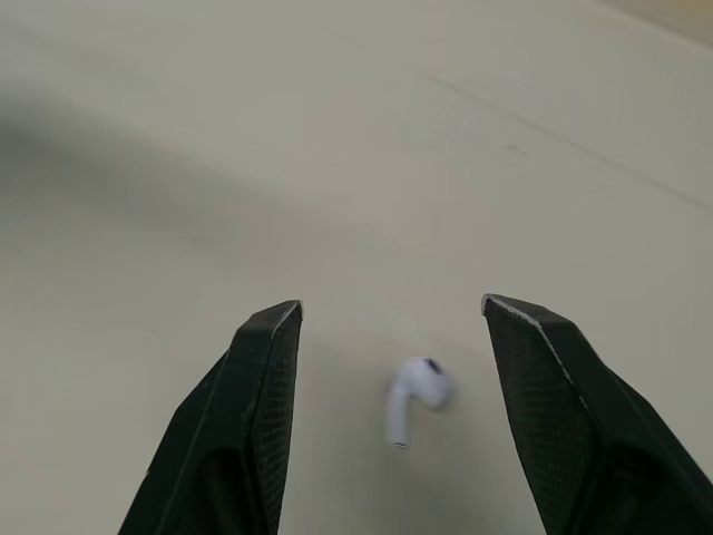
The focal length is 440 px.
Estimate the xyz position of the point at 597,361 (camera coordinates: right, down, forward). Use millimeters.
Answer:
(37, 14, 66)

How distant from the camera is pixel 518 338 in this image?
8.3 centimetres

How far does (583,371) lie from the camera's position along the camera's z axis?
65 mm

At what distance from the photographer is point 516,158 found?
0.718 feet

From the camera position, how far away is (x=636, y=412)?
6.1 centimetres

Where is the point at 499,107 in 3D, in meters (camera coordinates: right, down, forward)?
(0.078, -0.089, 0.238)

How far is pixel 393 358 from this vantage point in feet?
0.43

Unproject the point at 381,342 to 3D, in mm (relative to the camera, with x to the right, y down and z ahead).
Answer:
(7, 23, 135)

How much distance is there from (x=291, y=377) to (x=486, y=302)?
49 millimetres

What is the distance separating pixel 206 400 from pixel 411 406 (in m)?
0.07

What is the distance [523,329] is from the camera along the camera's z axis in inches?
3.17

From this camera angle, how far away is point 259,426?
0.208ft

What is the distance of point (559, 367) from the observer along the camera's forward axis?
0.07 m

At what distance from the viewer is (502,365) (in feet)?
0.30

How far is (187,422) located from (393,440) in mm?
65
